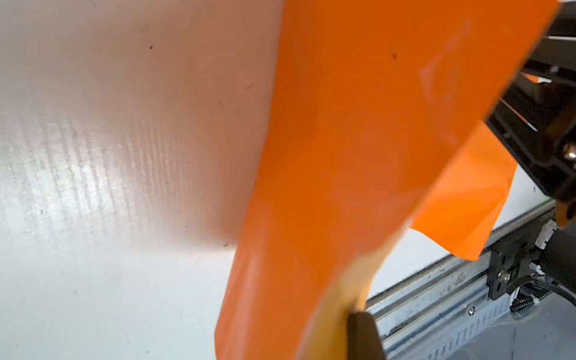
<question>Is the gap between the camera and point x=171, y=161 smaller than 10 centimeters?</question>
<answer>no</answer>
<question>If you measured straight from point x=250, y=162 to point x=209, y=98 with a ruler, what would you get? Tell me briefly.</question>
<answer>Somewhere around 4.5 centimeters.</answer>
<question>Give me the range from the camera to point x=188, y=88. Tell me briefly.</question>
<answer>Around 20.3 centimeters.</answer>
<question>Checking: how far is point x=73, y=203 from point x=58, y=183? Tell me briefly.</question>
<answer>approx 1.2 centimeters</answer>
